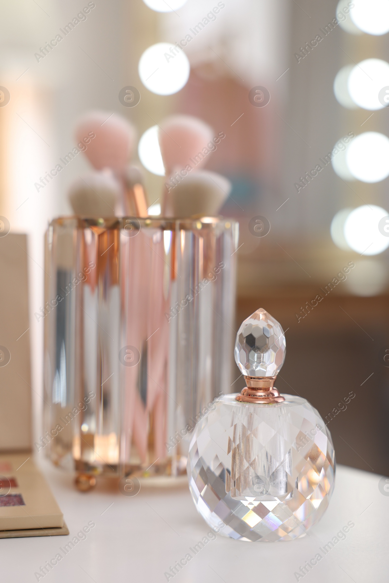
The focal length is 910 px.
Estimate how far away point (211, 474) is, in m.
0.363
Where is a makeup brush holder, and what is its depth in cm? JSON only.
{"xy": [133, 340], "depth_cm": 41.6}
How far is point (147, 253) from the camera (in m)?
0.418
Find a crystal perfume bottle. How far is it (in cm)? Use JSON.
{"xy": [260, 450], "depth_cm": 35.9}
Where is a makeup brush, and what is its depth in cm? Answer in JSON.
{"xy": [134, 204], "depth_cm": 44.3}
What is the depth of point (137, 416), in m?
0.416
